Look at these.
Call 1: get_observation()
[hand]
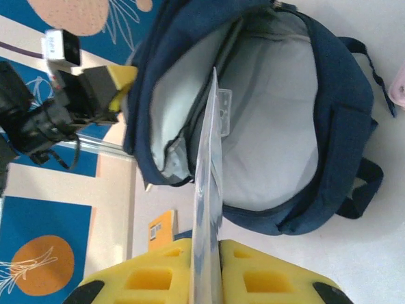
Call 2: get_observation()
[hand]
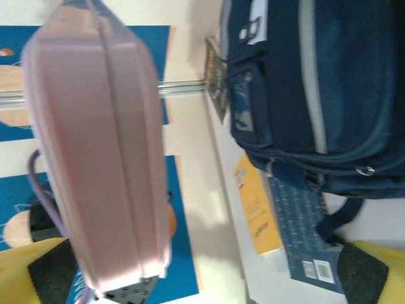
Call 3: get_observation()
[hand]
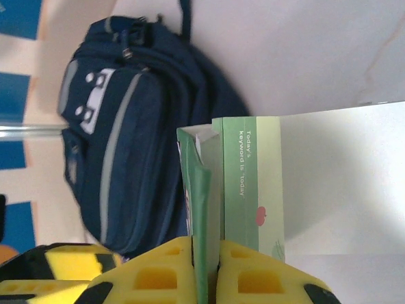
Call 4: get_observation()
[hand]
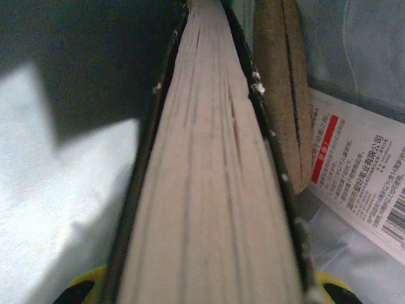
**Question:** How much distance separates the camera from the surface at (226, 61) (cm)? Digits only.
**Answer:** 8.5

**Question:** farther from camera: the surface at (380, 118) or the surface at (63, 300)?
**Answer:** surface at (380, 118)

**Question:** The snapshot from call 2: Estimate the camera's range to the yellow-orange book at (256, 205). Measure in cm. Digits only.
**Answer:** 56.8

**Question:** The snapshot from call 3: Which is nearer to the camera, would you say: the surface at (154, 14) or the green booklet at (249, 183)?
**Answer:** green booklet at (249, 183)

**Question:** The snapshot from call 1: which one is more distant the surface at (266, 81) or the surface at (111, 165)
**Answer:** surface at (111, 165)

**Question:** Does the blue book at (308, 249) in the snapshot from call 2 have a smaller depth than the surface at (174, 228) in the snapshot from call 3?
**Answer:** No.

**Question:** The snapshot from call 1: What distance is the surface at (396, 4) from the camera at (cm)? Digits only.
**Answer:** 34.6

